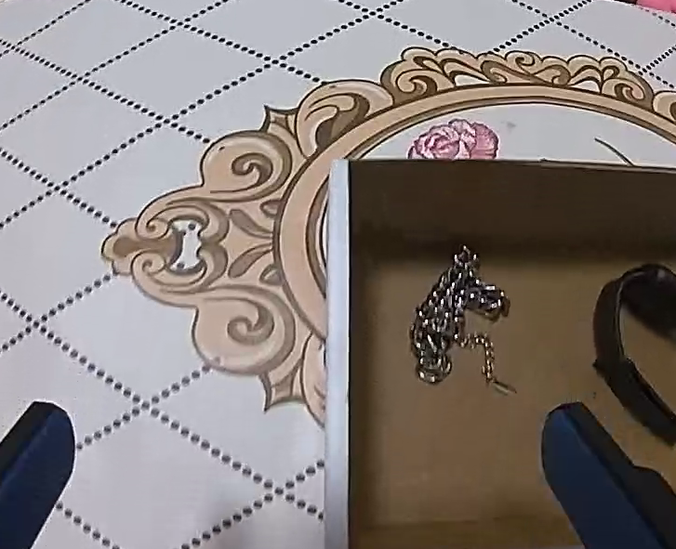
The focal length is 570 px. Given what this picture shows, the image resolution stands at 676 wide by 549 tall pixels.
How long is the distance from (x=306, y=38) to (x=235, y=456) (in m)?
0.21

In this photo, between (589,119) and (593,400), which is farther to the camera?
(589,119)

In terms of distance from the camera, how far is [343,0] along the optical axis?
29.2cm

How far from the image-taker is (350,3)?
29.1 cm

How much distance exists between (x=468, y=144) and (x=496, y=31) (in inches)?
3.20

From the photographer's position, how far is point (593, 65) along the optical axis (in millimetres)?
283

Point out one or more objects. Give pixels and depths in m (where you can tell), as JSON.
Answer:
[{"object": "black wristband", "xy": [663, 353], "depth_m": 0.225}, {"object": "silver chain", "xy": [449, 311]}, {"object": "table", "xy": [133, 93], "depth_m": 0.268}, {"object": "open cardboard box", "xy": [338, 353], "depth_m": 0.156}]

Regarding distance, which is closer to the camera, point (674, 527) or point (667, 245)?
point (674, 527)

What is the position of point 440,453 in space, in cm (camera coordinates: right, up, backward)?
(4.0, -7.0, -21.3)

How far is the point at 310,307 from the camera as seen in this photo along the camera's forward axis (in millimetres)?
233

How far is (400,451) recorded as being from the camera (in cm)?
21.3

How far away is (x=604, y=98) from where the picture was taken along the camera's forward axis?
275 mm

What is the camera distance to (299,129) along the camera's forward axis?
0.26 metres

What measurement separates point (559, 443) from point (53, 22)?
0.34 m

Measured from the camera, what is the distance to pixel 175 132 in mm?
260

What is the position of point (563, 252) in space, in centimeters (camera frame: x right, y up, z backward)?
(10.0, 0.9, -23.8)

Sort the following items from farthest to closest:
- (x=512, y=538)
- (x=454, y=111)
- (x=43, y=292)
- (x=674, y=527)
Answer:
1. (x=454, y=111)
2. (x=43, y=292)
3. (x=512, y=538)
4. (x=674, y=527)

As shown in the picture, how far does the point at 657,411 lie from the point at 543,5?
23.5 centimetres
